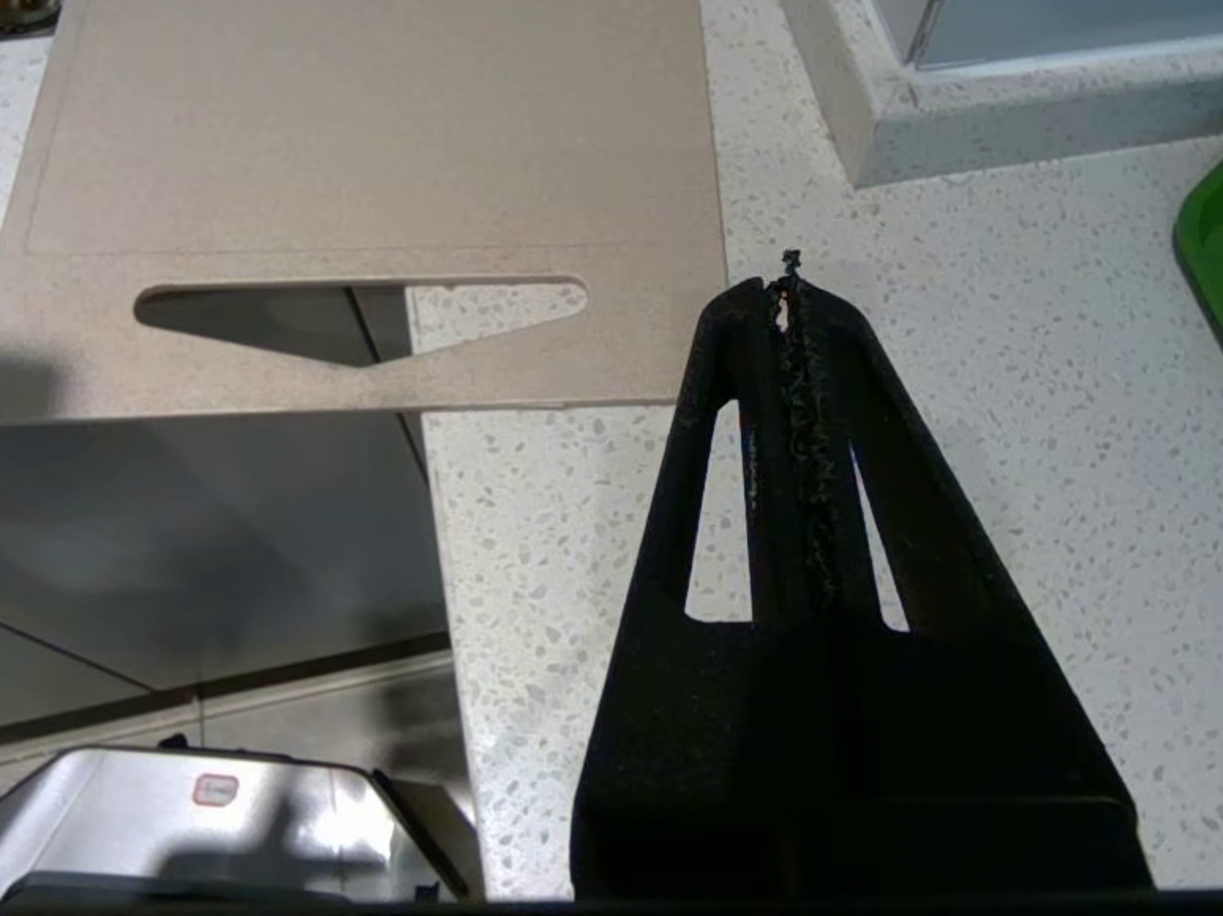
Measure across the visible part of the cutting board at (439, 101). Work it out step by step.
True size ~ 24.9 cm
Edges: (38, 101), (708, 101)
Size in pixels = 708 - 38 = 670 px
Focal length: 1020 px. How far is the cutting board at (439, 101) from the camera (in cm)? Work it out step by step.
Distance from the camera = focal length * true size / size in pixels = 1020 * 24.9 / 670 = 37.9 cm
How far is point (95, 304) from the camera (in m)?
0.331
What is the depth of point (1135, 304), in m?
0.370
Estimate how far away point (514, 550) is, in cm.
30.5
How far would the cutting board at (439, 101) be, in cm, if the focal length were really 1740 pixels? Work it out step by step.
Distance from the camera = focal length * true size / size in pixels = 1740 * 24.9 / 670 = 64.7 cm
